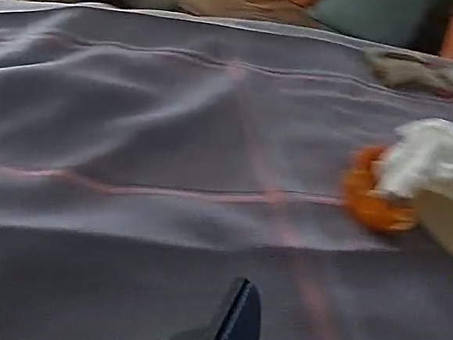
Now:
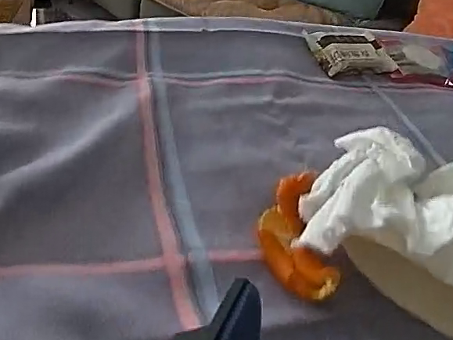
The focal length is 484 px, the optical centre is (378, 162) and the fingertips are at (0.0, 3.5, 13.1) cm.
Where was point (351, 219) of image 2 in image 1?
[426, 169]
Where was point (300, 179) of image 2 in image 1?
[374, 149]
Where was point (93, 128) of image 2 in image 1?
[199, 95]
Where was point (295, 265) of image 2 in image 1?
[374, 208]
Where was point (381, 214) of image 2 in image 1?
[448, 168]
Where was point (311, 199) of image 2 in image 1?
[384, 162]
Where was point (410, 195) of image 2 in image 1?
out of view
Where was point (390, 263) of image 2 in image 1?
[447, 213]
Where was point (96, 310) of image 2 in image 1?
[213, 223]
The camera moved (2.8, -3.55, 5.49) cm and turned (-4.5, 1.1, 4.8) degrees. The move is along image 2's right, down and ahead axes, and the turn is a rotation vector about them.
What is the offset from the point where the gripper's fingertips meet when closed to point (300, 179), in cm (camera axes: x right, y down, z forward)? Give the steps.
Match in image 1: (374, 149)
Lens distortion: small
With the camera's turn undone = (374, 149) rotated by (4.5, -1.1, -4.8) degrees = (362, 112)
Disparity in y = 112 - 179 = -67 px
Pixels from centre = 112 - 162 = -50 px
Depth = (focal length · move down - pixels from centre · move ahead) / disparity = (484 · (-3.55) - (-50) · 5.49) / (-67) = (-1718.2 - (-274.5)) / (-67) = -1443.7 / (-67) = 21.5 cm
Right of the camera = (x - centre x) · depth / focal length = (300 - 378) · 21.5 / 484 = -3.5 cm
Down from the camera = (y - centre y) · depth / focal length = (179 - 162) · 21.5 / 484 = 0.8 cm
From the fingertips = (right, down, depth) - fingertips = (-3.5, 0.8, 21.5) - (0.0, 3.5, 13.1) = (-3.5, -2.7, 8.4) cm
If I closed now, would that point be between the fingertips? no
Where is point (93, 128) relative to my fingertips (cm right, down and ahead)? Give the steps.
Match in image 1: (199, 95)
Lens distortion: too large to triangulate
Estimated depth ≈ 22.0 cm
Right of the camera ≈ -14.9 cm
Down from the camera ≈ -1.8 cm
From the fingertips = (right, down, depth) - fingertips = (-14.9, -1.8, 22.0) - (0.0, 3.5, 13.1) = (-14.9, -5.3, 8.9) cm
If I closed now, would that point be between the fingertips? no
